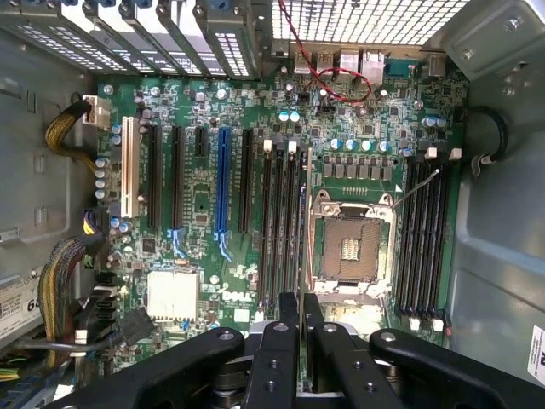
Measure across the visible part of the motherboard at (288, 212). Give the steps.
Actual span: about 30.6 cm
Edges: (109, 223), (455, 203)
Span in pixels = sqrt((455 - 109)^2 + (223 - 203)^2) = 347 px
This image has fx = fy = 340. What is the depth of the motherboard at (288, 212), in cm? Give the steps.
Distance from the camera = focal length * actual span / span in pixels = 340 * 30.6 / 347 = 30.0 cm
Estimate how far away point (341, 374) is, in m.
0.08
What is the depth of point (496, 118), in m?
0.24
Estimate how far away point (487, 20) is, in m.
0.18
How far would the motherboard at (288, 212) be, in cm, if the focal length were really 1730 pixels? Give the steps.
Distance from the camera = focal length * actual span / span in pixels = 1730 * 30.6 / 347 = 152.6 cm
